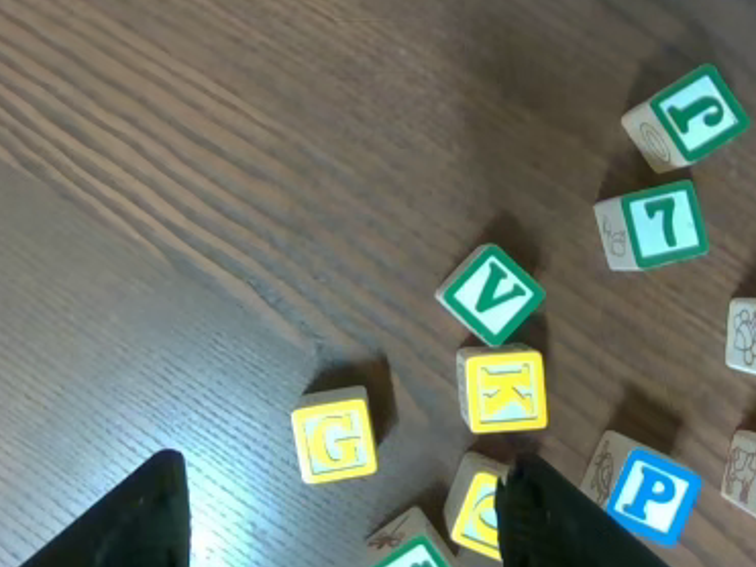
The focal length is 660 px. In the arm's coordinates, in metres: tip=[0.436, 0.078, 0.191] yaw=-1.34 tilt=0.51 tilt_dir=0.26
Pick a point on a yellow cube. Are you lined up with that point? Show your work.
Yellow cube: pixel (331, 415)
Going straight down, the gripper lands at: (343, 354)
Gap right in the picture ≈ -0.005 m
Gap up in the picture ≈ -0.020 m
Picture right, in the arm's axes = (cos(yaw), sin(yaw)) = (cos(-1.34), sin(-1.34)) = (0.229, -0.973)
Picture up, in the arm's axes = (-sin(yaw), cos(yaw)) = (0.973, 0.229)
Move = gap right * picture right + gap up * picture up = -0.005 * (0.229, -0.973) + (-0.020) * (0.973, 0.229) = (-0.021, 0.000) m
Goal = tip + move = (0.436, 0.078) + (-0.021, 0.000) = (0.415, 0.078) m
Distance to move = sqrt((-0.021)^2 + 0.000^2) = 0.021 m
Lined up (within 0.02 m)? 0.021 >= 0.02, so no
